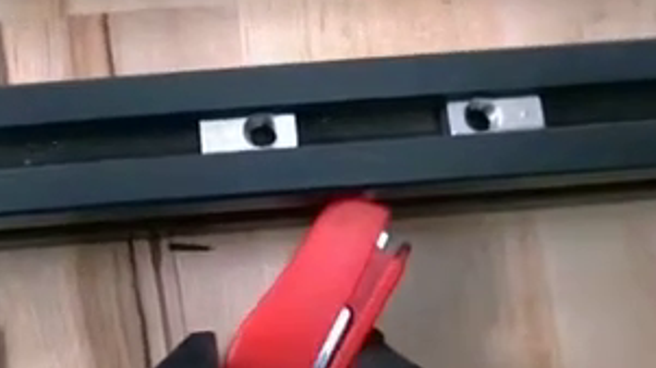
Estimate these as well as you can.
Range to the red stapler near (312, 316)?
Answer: The camera sees the red stapler near (312, 316) at a depth of 10.0cm.
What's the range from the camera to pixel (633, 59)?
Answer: The distance between the camera and pixel (633, 59) comes out to 11.3cm.
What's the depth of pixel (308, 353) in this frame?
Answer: The depth of pixel (308, 353) is 9.8cm.
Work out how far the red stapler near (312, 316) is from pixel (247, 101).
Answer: A string stretched from the red stapler near (312, 316) to pixel (247, 101) would measure 3.3cm.
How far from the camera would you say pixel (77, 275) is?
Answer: The image puts pixel (77, 275) at a depth of 11.0cm.
